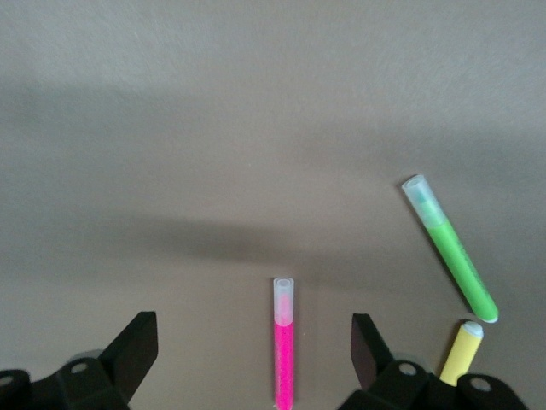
The image puts the pink marker located at x=284, y=342 at a depth of 26.7 cm.
From where the picture was taken, pixel x=384, y=131 is about 21.7 cm away.
In the depth comparison of pixel x=171, y=144 and pixel x=171, y=301, the closer one is pixel x=171, y=144.
